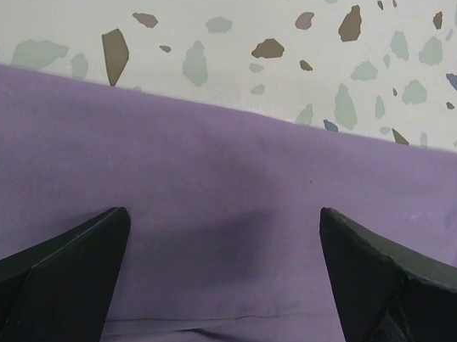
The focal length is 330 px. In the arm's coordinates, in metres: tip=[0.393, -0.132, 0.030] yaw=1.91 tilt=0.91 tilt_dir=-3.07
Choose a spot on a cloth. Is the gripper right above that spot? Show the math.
Cloth: pixel (222, 187)
Where the gripper would land: (212, 210)
Offset right in the image ≈ 0.006 m
Offset up in the image ≈ 0.011 m
Image right, in the arm's axes = (cos(yaw), sin(yaw)) = (cos(1.91), sin(1.91)) = (-0.333, 0.943)
Image up, in the arm's axes = (-sin(yaw), cos(yaw)) = (-0.943, -0.333)
Move = offset right × image right + offset up × image up = 0.006 × (-0.333, 0.943) + 0.011 × (-0.943, -0.333) = (-0.012, 0.002) m
Target = tip + move = (0.393, -0.132) + (-0.012, 0.002) = (0.381, -0.130) m
Distance to move = √((-0.012)² + 0.002²) = 0.012 m
Lined up (within 0.02 m)? 0.012 < 0.02, so yes
